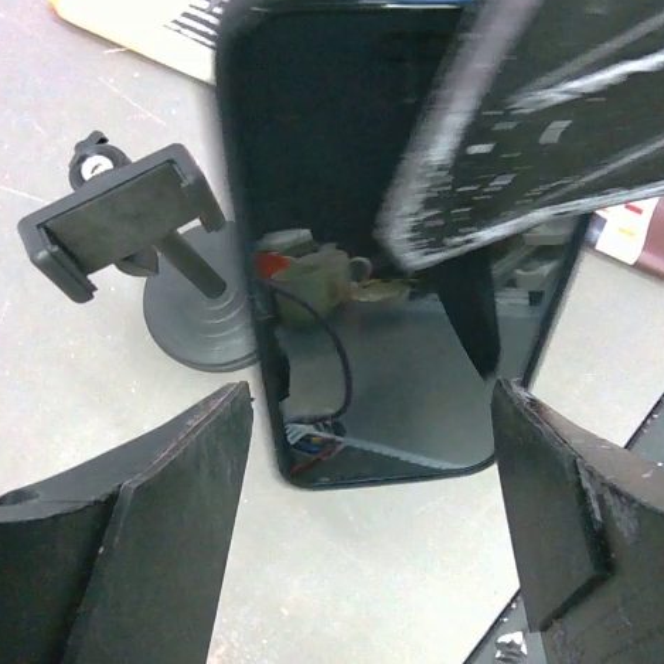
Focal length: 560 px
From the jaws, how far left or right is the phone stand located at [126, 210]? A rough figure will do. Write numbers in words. Left ten centimetres
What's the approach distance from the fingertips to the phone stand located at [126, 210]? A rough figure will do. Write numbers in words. Ten centimetres
